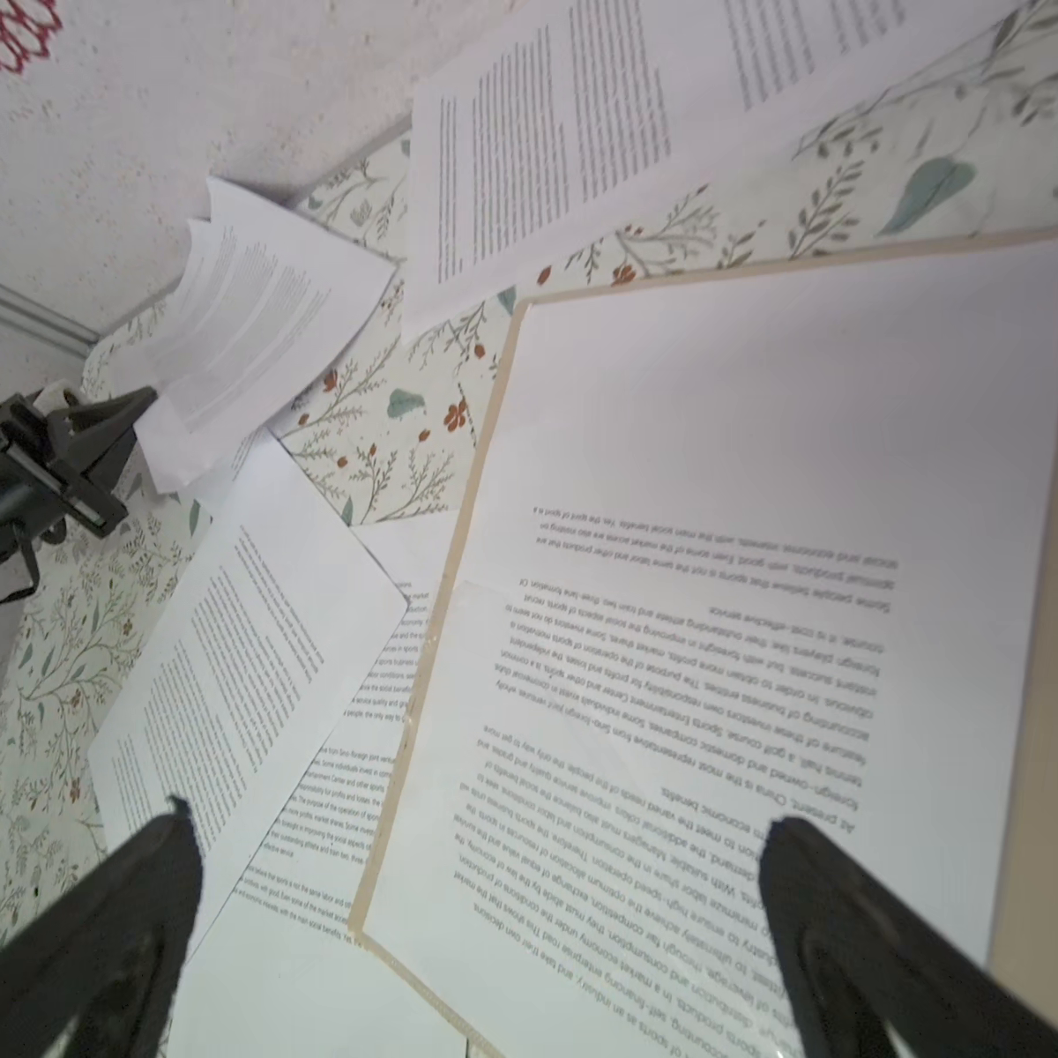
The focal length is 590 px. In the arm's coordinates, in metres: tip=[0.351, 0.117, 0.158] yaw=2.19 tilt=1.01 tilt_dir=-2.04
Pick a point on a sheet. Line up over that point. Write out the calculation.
Sheet: pixel (732, 644)
Where the gripper would land: (729, 806)
Gap right in the image ≈ 0.009 m
Gap up in the image ≈ 0.050 m
Image right, in the arm's axes = (cos(yaw), sin(yaw)) = (cos(2.19), sin(2.19)) = (-0.580, 0.814)
Image up, in the arm's axes = (-sin(yaw), cos(yaw)) = (-0.814, -0.580)
Move = gap right × image right + gap up × image up = 0.009 × (-0.580, 0.814) + 0.050 × (-0.814, -0.580) = (-0.046, -0.022) m
Goal = tip + move = (0.351, 0.117) + (-0.046, -0.022) = (0.305, 0.095) m
Distance to move = √((-0.046)² + (-0.022)²) = 0.051 m
Lined up to begin with (within 0.02 m)? 0.051 ≥ 0.02, so no
